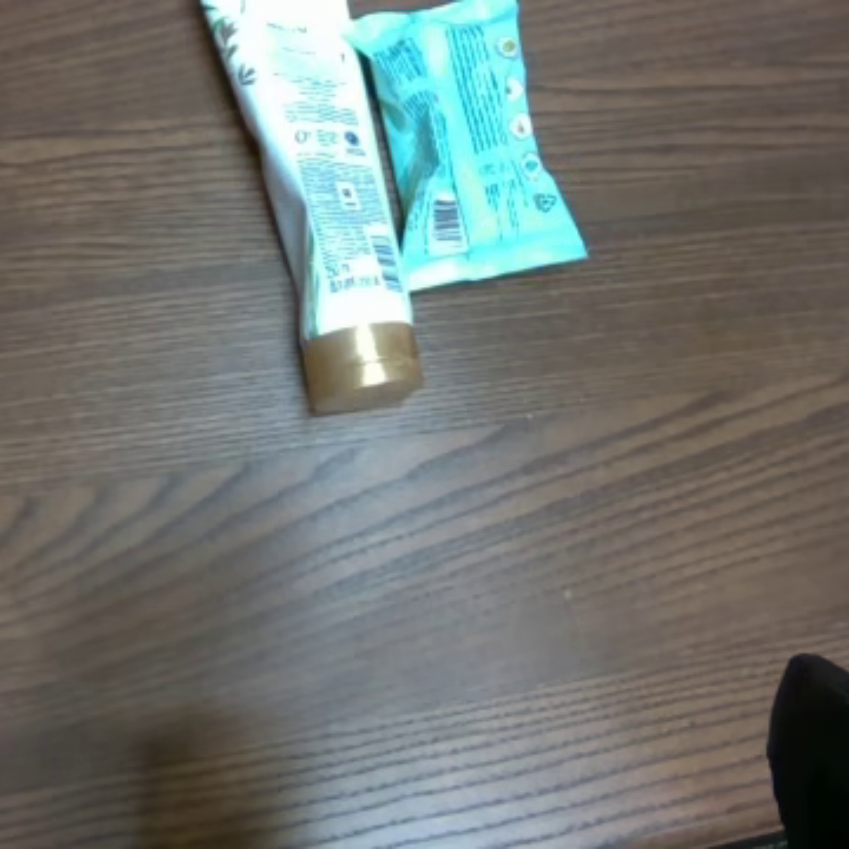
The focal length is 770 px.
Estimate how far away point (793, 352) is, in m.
0.376
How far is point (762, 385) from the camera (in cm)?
37.2
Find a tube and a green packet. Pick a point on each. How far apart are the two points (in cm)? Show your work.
Tube: at (277, 36), depth ≈ 33.2 cm
Green packet: at (491, 227), depth ≈ 33.9 cm
Offset across the image ≈ 12.5 cm
Depth offset = 33.9 - 33.2 = 0.7 cm
Straight-line distance = sqrt(offset across the image^2 + depth offset^2) = sqrt(12.5^2 + 0.7^2) = 12.5 cm
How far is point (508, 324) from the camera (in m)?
0.362
